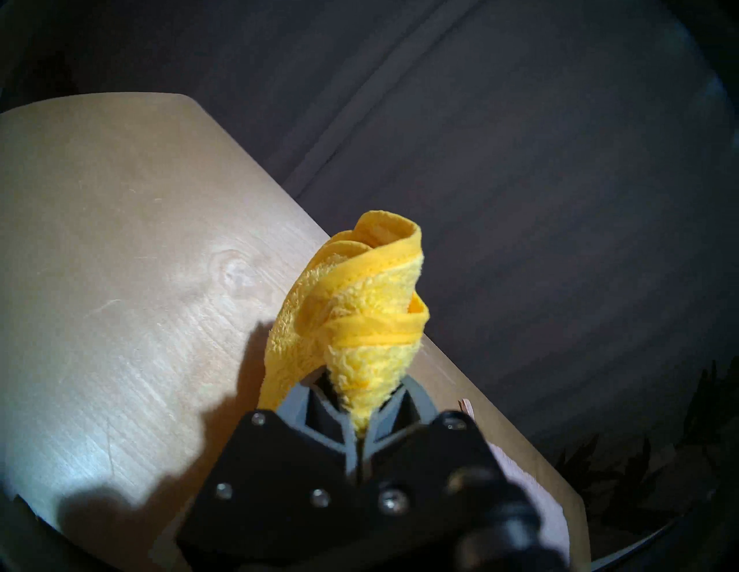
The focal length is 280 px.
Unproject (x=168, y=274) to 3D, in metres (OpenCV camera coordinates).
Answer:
(-0.151, -0.008, 0.202)

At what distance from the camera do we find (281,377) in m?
0.137

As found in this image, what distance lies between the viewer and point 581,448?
1.006 m

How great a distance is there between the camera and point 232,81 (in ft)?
2.697

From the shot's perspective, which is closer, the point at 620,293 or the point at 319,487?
the point at 319,487

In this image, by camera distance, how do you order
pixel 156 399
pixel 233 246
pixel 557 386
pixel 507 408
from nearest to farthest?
pixel 156 399, pixel 233 246, pixel 557 386, pixel 507 408

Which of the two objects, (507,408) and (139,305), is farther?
(507,408)

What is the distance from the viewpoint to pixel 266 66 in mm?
783

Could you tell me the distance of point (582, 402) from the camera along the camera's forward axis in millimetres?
1029

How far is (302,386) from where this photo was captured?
0.321 feet

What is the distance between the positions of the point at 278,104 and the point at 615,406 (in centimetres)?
174.1

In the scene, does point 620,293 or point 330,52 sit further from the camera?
point 620,293

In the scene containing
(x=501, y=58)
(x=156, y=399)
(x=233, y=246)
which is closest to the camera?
(x=156, y=399)

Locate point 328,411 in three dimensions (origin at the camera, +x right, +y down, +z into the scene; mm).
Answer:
(-12, 41, 88)

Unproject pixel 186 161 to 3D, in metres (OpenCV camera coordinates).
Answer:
(-0.198, -0.137, 0.286)

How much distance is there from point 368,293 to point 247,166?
1.186ft

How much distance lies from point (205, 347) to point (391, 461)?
17.5 cm

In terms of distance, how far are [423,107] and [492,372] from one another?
96.7 cm

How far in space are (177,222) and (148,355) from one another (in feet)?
0.423

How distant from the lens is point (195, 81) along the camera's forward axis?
0.841m

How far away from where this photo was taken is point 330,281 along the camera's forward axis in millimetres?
99

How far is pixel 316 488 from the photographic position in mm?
56

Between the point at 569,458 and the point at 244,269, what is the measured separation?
4.823 ft
